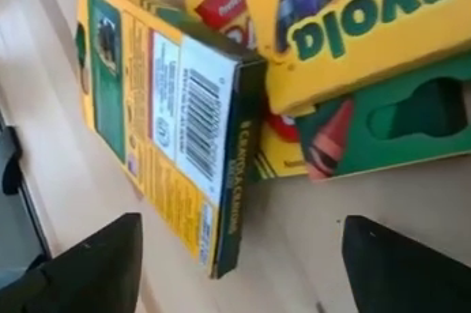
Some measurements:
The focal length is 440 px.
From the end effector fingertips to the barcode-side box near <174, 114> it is 4.6 centimeters.
